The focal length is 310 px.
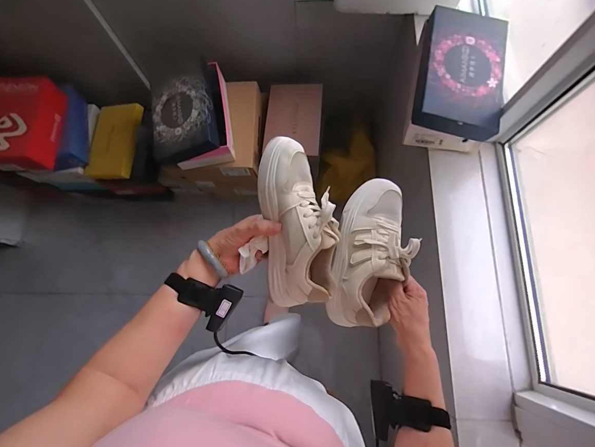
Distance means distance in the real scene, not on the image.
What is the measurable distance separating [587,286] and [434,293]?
0.386 meters

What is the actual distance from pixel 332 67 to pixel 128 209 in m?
1.142

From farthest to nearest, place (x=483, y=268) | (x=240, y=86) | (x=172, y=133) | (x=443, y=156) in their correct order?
(x=240, y=86) → (x=172, y=133) → (x=443, y=156) → (x=483, y=268)

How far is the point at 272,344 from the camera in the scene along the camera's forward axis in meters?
0.855

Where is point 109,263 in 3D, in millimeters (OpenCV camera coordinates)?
(-900, 190, 1490)

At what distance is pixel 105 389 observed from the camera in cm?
33.6

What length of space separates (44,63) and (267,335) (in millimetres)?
1295

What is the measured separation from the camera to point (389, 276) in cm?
47.4

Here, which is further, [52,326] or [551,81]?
[52,326]

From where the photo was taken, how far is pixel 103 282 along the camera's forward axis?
147.8cm

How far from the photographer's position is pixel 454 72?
26.91 inches

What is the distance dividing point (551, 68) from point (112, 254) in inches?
67.33

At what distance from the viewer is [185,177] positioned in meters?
1.093

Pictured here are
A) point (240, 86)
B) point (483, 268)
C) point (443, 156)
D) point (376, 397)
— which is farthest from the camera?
point (240, 86)

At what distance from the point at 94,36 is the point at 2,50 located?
296mm

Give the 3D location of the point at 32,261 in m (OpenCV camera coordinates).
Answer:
(-1.237, 0.178, 1.450)

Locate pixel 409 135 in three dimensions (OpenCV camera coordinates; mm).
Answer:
(269, -211, 743)

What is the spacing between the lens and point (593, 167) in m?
0.749

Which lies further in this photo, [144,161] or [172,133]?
[144,161]

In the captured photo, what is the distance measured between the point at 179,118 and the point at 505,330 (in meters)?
0.981

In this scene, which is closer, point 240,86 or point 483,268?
point 483,268

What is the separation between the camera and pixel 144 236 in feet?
4.978

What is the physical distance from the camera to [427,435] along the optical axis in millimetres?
383
